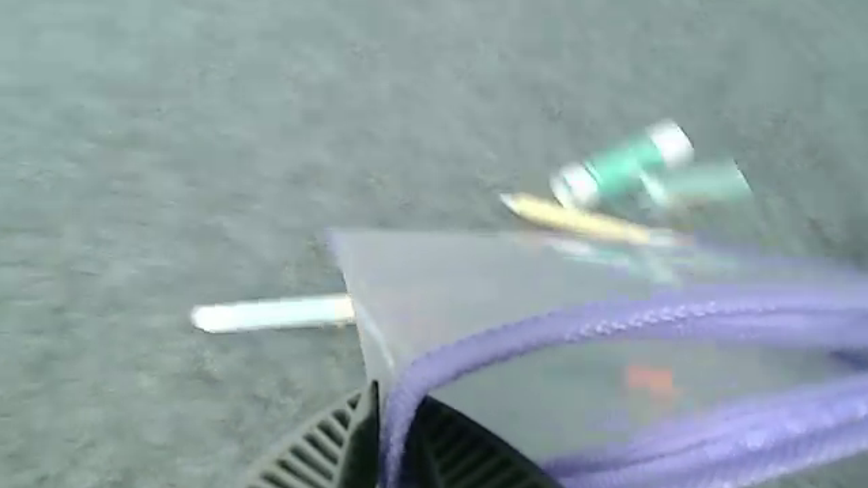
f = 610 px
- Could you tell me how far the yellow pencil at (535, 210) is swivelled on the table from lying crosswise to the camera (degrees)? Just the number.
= 14
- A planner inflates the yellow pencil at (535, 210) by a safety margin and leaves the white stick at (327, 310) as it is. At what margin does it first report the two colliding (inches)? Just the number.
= 4
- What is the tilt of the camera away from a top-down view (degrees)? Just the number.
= 32
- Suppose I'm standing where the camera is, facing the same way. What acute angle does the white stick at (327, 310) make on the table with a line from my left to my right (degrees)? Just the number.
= 7
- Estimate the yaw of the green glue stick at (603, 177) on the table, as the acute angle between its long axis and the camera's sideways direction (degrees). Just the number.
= 31
